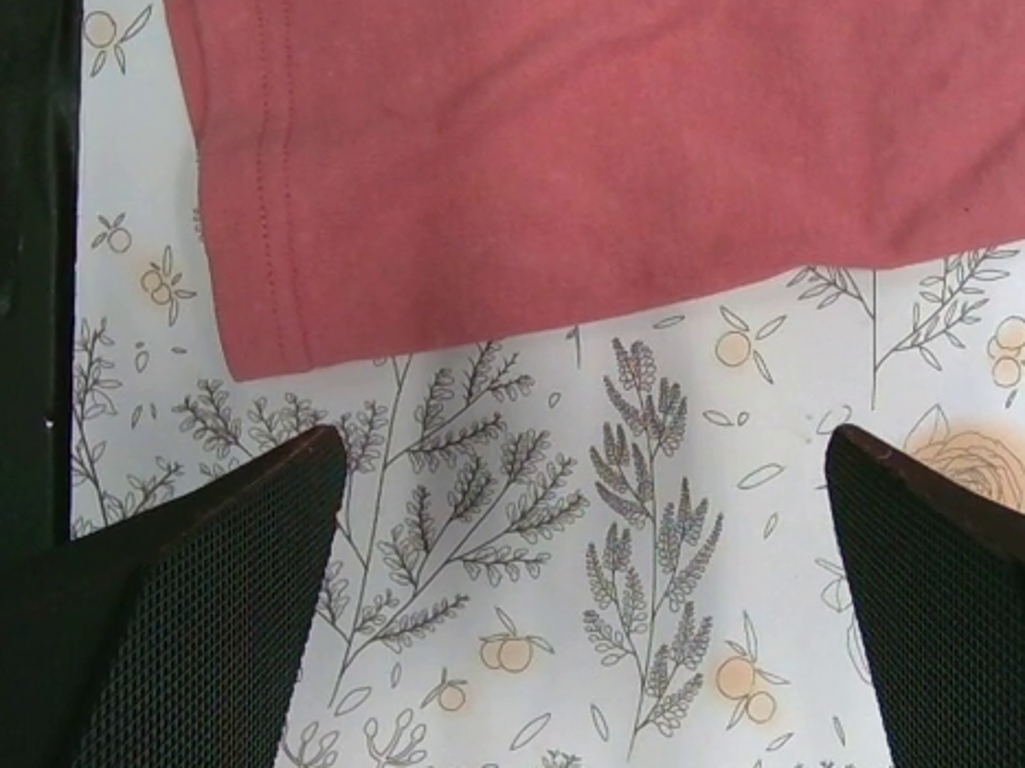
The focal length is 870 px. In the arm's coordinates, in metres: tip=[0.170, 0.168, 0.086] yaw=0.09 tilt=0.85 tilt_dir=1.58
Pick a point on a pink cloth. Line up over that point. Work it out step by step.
Pink cloth: pixel (538, 62)
Going straight down, the gripper lands at: (560, 399)
Gap right in the picture ≈ -0.006 m
Gap up in the picture ≈ 0.087 m
Picture right, in the arm's axes = (cos(yaw), sin(yaw)) = (cos(0.09), sin(0.09)) = (0.996, 0.090)
Picture up, in the arm's axes = (-sin(yaw), cos(yaw)) = (-0.090, 0.996)
Move = gap right × picture right + gap up × picture up = -0.006 × (0.996, 0.090) + 0.087 × (-0.090, 0.996) = (-0.014, 0.086) m
Target = tip + move = (0.170, 0.168) + (-0.014, 0.086) = (0.156, 0.254) m
Distance to move = √((-0.014)² + 0.086²) = 0.087 m
Lined up to begin with (within 0.02 m)? 0.087 ≥ 0.02, so no
